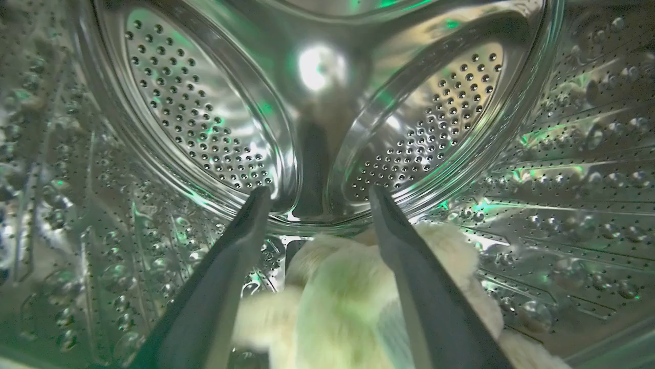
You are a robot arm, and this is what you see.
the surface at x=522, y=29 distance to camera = 24.9 centimetres
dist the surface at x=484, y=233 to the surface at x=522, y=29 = 22.0 centimetres
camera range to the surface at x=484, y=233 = 26.8 centimetres
